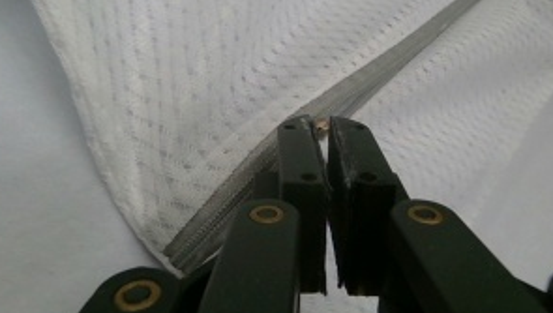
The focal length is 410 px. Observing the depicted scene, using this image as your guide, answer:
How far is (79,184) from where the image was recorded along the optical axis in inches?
4.29

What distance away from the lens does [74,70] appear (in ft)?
0.360

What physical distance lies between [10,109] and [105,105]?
0.076 ft

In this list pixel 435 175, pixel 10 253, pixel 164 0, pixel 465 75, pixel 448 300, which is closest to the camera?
pixel 448 300

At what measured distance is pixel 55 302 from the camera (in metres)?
0.102

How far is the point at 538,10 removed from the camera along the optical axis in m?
0.233

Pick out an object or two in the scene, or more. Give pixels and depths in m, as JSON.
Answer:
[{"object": "zipper", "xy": [407, 57], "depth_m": 0.180}]

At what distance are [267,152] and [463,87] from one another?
0.396ft

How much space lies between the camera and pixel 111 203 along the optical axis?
112 mm

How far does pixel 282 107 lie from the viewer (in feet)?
0.446

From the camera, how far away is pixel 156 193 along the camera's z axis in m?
0.104

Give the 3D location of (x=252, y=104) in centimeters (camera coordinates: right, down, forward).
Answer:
(-0.8, -1.7, 13.4)

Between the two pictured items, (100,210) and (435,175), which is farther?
(435,175)

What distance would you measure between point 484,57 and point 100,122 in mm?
185

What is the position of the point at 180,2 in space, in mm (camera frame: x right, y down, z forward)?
(-31, -51, 132)

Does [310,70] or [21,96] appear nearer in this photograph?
[21,96]

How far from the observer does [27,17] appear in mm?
111

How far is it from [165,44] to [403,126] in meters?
0.096
